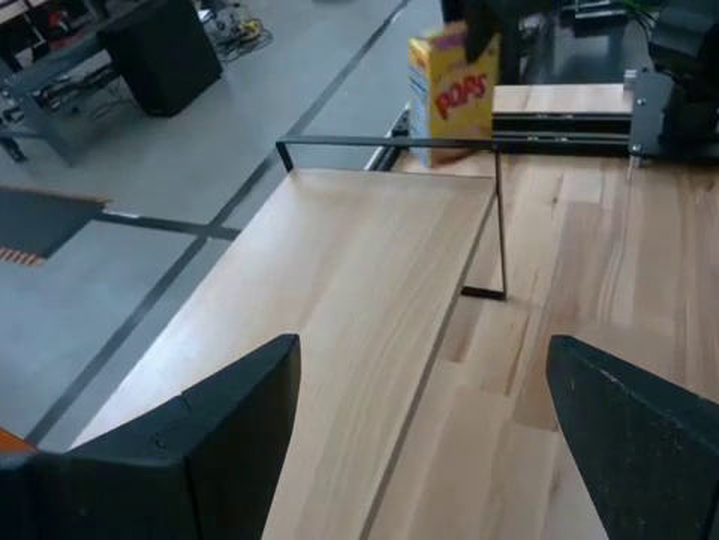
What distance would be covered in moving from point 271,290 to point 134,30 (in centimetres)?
319.7

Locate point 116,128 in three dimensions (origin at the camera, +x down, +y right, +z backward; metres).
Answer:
(-0.943, -1.618, -3.315)

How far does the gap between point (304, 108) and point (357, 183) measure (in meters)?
2.59

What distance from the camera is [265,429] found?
0.09 meters

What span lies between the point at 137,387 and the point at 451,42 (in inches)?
14.29

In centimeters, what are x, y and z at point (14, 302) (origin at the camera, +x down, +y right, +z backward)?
(14.3, -152.6, -221.5)

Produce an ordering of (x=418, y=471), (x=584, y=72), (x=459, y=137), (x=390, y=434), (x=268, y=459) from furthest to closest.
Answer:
(x=584, y=72), (x=459, y=137), (x=418, y=471), (x=390, y=434), (x=268, y=459)

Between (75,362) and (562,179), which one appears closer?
(562,179)

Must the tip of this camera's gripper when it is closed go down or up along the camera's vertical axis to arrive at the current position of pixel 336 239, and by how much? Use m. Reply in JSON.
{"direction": "up", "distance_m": 0.044}

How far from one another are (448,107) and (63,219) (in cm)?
271.7

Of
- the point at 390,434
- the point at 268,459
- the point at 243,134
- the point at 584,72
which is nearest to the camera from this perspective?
the point at 268,459

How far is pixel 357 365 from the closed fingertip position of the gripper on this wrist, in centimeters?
18.8

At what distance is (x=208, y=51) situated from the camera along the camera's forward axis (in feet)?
11.22

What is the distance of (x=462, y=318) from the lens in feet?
1.57

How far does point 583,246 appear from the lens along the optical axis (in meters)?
0.50

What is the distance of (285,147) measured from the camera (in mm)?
451

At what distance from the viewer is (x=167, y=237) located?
7.400ft

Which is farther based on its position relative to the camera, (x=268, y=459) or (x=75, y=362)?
(x=75, y=362)

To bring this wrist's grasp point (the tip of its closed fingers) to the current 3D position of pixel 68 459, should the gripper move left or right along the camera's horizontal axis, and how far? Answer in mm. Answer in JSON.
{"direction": "left", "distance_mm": 41}

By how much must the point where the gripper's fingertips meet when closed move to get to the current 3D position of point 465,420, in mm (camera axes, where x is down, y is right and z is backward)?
(108, 73, -296)

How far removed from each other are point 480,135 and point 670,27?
21.9cm

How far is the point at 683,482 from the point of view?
0.204ft

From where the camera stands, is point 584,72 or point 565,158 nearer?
point 565,158

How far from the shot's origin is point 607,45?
2212 mm

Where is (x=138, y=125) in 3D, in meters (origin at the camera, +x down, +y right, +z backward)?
(-0.948, -1.444, -3.256)

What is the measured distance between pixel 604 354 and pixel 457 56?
15.27 inches

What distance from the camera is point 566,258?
497mm
